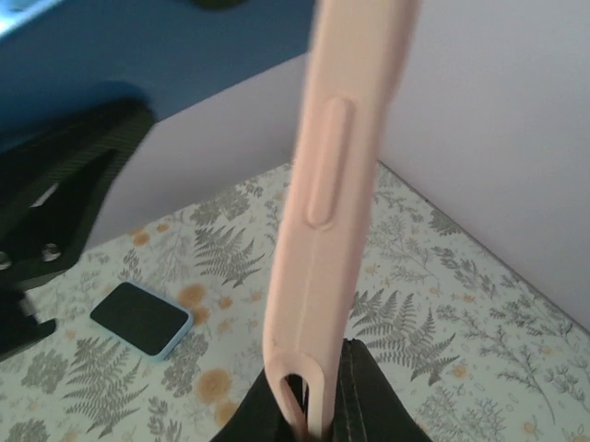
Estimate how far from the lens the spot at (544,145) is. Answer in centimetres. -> 37.3 centimeters
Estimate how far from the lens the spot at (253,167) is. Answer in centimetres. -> 80.2 centimeters
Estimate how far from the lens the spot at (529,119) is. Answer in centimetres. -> 37.6 centimeters
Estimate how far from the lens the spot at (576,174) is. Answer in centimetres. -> 35.3 centimeters
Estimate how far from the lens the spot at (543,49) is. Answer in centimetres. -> 33.0 centimeters
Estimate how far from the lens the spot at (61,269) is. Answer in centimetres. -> 14.2 centimeters
